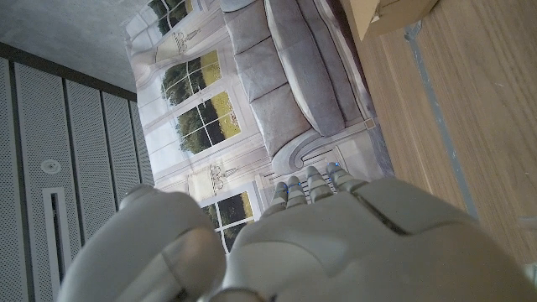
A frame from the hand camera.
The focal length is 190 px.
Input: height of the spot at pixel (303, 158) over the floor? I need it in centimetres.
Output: 23.7 cm
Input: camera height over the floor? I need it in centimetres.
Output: 18.1 cm
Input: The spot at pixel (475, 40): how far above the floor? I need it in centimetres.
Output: 0.0 cm
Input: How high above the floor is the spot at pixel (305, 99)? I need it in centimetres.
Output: 18.4 cm
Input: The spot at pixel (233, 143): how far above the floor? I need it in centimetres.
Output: 46.4 cm
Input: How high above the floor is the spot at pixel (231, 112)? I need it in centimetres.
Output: 44.0 cm
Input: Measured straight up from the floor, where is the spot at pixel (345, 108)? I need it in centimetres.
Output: 7.7 cm
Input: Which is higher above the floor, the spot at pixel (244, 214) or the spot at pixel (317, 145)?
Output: The spot at pixel (244, 214)
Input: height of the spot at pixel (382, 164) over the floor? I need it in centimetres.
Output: 2.2 cm
